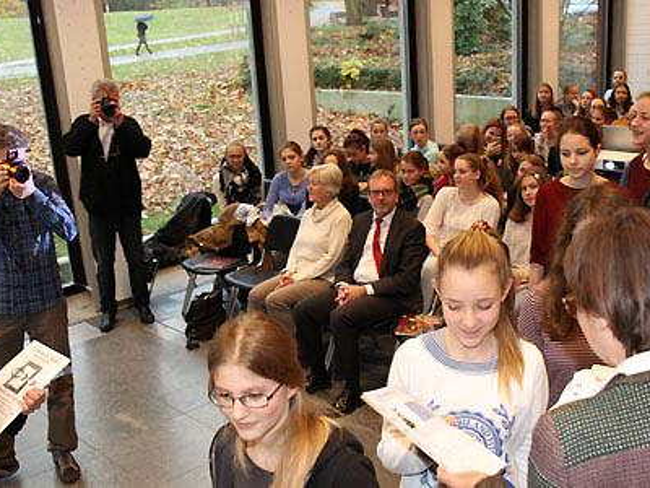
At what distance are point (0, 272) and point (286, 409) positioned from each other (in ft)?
7.35

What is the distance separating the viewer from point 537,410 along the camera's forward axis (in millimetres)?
1981

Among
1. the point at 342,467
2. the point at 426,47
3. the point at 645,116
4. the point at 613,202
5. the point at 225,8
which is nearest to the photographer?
the point at 342,467

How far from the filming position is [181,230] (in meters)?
6.30

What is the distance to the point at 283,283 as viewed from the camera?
4.75 meters

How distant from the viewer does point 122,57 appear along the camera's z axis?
20.9 ft

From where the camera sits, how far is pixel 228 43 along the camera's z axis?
276 inches

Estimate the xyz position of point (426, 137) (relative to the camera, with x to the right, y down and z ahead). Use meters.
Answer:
(0.97, -1.02, 7.10)

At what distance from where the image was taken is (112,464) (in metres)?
3.82

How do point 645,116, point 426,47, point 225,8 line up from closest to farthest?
point 645,116, point 225,8, point 426,47

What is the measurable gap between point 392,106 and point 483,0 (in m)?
1.95

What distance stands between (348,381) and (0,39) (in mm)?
3768

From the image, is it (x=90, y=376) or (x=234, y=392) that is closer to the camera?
(x=234, y=392)

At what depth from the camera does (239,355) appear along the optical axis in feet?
5.52

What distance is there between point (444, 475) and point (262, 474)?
16.7 inches

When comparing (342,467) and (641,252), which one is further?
(342,467)

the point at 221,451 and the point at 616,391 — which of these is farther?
the point at 221,451

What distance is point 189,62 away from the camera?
6.88m

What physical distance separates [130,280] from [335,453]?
449 centimetres

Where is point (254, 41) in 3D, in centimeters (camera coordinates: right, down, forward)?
(-65, -189, 703)

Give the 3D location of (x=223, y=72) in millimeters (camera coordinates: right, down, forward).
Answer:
(-938, -1595, 7045)

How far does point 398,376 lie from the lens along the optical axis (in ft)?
6.89

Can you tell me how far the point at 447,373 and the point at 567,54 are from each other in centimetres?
936
